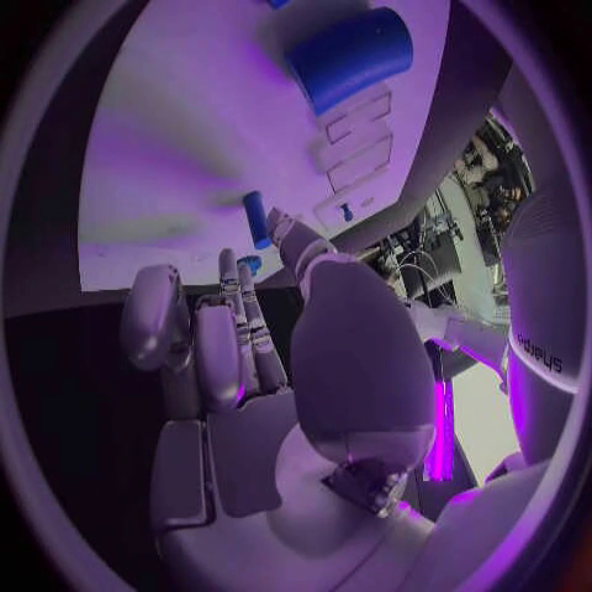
the peg at x=255, y=221 depth - 0.129 m.
the spot at pixel x=342, y=127 observed depth - 0.091 m.
the spot at pixel x=191, y=136 camera range - 0.068 m.
